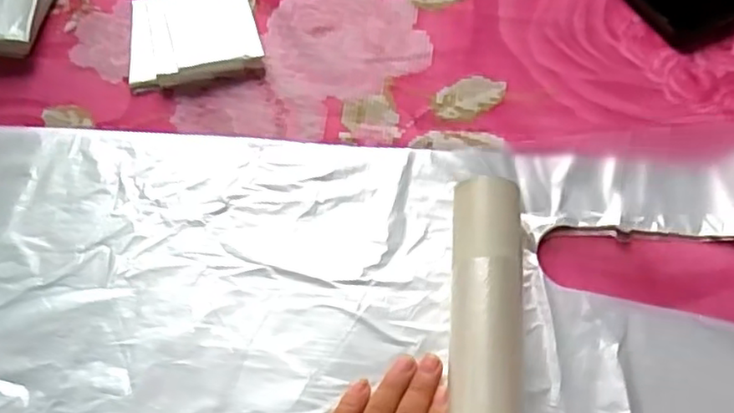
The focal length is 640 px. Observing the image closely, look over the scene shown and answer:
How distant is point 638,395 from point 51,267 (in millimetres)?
350

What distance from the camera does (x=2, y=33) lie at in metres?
0.46

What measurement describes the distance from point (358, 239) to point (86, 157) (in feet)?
0.65

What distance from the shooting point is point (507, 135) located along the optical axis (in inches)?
17.24

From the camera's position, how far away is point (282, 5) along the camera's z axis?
0.49m

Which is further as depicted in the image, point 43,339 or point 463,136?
point 463,136

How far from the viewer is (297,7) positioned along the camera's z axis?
496 mm

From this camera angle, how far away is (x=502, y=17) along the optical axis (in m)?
0.49

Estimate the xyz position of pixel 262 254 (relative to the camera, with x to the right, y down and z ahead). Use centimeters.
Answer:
(-6.6, 3.1, 39.2)

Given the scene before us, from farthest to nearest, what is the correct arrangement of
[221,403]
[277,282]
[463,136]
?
[463,136] > [277,282] > [221,403]

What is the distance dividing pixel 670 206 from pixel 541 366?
0.14 metres

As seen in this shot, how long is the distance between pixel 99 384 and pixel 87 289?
0.06m

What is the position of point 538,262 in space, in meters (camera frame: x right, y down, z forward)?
(0.102, 0.035, 0.391)

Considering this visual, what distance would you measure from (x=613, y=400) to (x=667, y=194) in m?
0.14

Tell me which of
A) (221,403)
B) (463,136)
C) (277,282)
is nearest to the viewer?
(221,403)

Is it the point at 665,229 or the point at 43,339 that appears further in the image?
the point at 665,229

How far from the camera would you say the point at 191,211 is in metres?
0.41

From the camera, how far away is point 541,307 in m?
0.37

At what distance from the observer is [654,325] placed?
14.56 inches

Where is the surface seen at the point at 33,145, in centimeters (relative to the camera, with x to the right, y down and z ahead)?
(-23.0, -4.2, 42.5)

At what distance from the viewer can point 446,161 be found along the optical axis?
0.42 m

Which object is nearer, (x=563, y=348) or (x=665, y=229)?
(x=563, y=348)

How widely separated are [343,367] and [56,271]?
0.621ft
